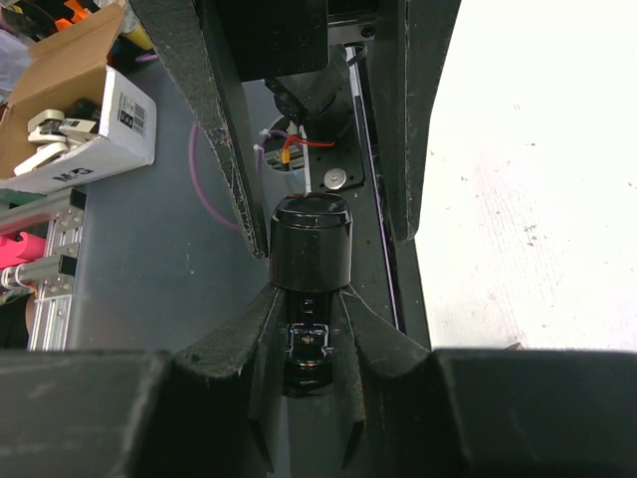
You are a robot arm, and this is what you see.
How far are the gripper fingertips from the stapler at (311,249)?
Around 31 millimetres, I'd say.
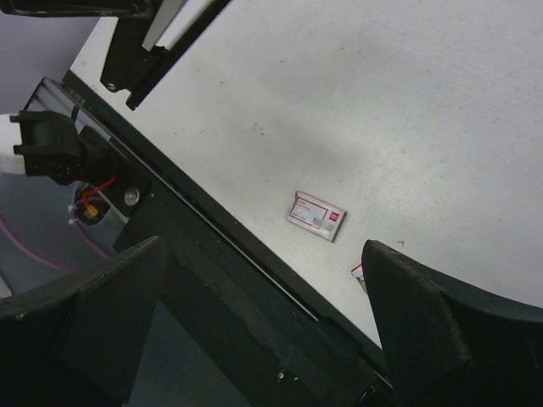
How far are the gripper fingertips from the small red-and-white box at (316,215)?
Around 264 millimetres, I'd say.
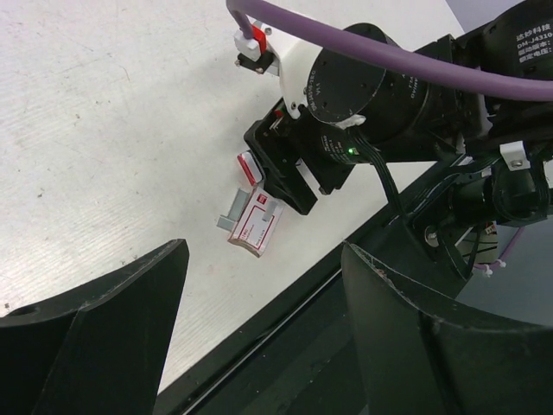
How far are the gripper fingertips from the staple strip at (233,210)?
Around 228 millimetres, I'd say.
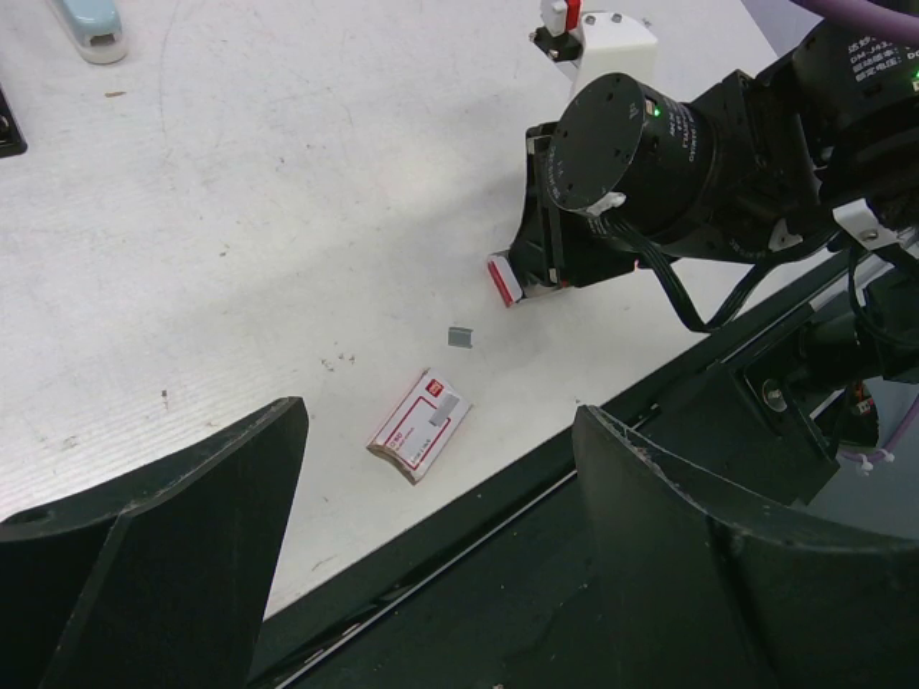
How far are the gripper fingertips from the small red-and-white box at (420,427)?
Around 221 millimetres, I'd say.
